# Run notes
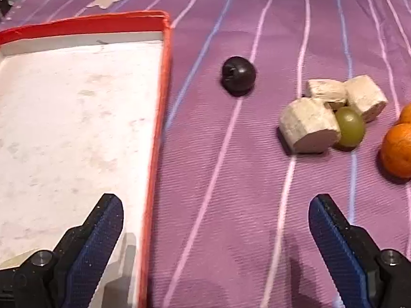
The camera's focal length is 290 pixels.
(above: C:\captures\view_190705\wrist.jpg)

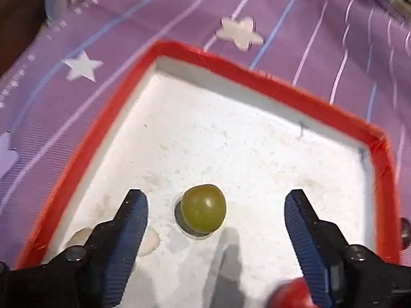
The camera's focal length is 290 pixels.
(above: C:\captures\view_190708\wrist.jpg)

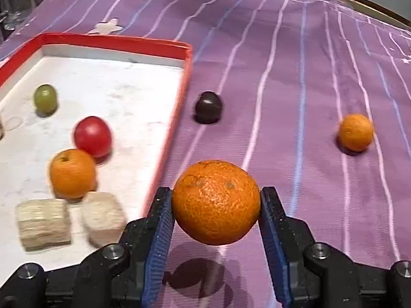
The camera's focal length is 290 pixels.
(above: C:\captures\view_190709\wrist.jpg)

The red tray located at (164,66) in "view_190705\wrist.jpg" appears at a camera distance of 0.198 m.
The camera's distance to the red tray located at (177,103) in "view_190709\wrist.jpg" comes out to 0.230 m.
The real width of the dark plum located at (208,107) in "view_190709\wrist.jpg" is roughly 0.026 m.
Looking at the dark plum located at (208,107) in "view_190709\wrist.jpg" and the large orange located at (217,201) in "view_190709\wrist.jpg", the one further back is the dark plum.
